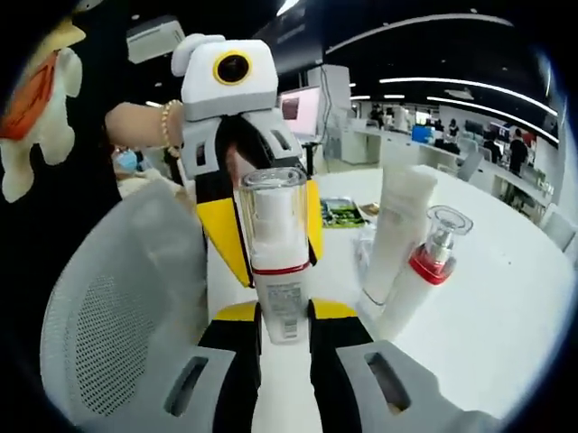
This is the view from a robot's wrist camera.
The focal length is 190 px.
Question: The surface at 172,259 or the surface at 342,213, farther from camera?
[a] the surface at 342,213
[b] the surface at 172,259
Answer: a

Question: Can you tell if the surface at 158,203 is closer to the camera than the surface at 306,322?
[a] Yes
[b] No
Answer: b

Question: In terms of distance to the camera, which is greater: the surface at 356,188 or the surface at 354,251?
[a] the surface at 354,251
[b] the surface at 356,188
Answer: b

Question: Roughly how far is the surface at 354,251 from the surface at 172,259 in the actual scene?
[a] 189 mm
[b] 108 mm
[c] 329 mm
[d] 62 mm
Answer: c

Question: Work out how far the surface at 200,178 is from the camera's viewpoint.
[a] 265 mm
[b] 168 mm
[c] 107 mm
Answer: c

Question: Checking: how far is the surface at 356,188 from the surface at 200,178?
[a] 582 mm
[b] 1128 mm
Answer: a

